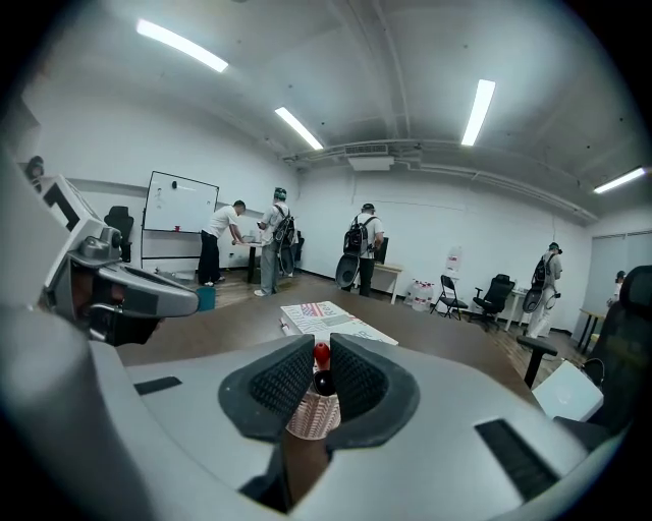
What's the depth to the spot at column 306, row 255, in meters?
4.371 meters
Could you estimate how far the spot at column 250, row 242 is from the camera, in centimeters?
287.9 centimeters
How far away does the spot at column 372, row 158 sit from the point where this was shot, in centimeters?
277.5 centimeters
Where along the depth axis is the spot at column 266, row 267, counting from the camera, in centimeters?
229.9 centimeters
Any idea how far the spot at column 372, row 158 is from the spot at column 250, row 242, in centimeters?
301.8 centimeters
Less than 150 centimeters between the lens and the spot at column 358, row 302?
Yes
